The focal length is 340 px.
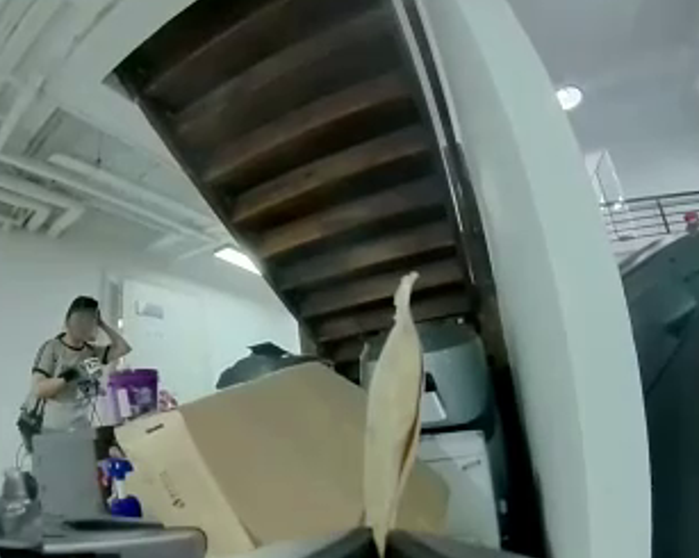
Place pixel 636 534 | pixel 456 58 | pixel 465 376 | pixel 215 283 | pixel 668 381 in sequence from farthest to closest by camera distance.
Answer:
pixel 215 283 → pixel 465 376 → pixel 456 58 → pixel 668 381 → pixel 636 534

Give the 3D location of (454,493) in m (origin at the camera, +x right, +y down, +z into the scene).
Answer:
(0.257, 0.525, 0.714)

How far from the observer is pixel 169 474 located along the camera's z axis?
0.649 ft

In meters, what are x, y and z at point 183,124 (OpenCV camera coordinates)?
(-0.829, -0.800, 1.676)

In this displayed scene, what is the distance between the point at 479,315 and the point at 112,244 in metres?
2.83

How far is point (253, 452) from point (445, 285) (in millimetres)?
1927

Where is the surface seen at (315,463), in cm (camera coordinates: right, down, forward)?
(-5.2, 24.8, 42.3)

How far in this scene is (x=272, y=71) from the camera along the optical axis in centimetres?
149.9

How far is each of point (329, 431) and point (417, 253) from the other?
1606 mm

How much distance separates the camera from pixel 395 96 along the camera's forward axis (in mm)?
1489

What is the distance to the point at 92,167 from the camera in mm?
1824

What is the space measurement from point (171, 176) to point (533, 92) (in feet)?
8.12

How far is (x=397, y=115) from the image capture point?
159.9cm

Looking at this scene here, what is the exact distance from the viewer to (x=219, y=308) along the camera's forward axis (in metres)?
3.40

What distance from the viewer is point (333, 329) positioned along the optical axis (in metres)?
2.54

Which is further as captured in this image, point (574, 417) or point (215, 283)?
point (215, 283)

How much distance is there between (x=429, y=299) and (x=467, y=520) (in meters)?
1.69

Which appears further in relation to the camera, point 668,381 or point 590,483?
point 668,381

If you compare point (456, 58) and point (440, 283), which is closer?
point (456, 58)

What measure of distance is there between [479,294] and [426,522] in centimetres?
182.1

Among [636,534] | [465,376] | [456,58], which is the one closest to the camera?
[636,534]

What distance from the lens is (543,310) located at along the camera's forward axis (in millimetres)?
565

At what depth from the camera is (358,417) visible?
0.64m
